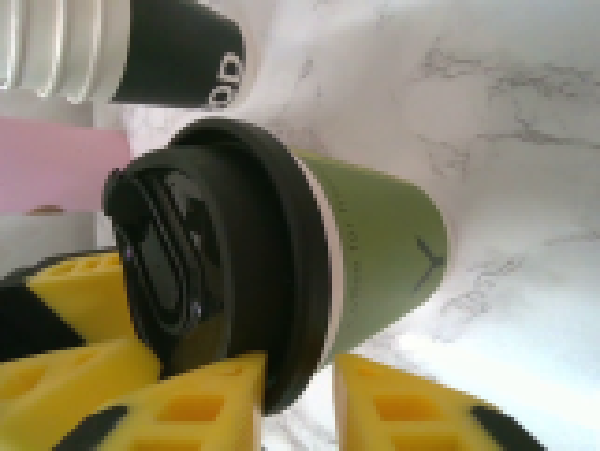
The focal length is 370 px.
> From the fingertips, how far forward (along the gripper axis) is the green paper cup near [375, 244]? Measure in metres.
0.025 m
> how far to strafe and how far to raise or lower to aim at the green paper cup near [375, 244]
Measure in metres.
Right by 0.021 m; up by 0.023 m
